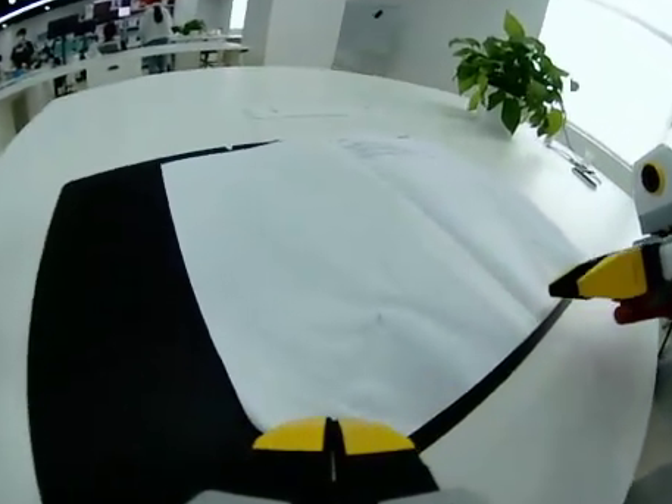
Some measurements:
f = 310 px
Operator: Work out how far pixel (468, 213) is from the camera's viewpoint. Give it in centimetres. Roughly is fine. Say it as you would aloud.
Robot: twenty-seven centimetres
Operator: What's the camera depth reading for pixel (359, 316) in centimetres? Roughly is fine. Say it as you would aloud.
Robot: sixteen centimetres
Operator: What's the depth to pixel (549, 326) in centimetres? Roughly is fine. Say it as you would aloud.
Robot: nineteen centimetres
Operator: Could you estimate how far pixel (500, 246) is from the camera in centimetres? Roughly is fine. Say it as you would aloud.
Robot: twenty-four centimetres
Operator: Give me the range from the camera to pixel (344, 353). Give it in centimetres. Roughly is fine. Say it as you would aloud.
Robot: fourteen centimetres
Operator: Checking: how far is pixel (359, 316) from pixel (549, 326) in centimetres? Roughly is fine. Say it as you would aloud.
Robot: sixteen centimetres
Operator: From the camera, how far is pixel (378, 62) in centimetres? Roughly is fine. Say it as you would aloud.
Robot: two hundred eighty-four centimetres
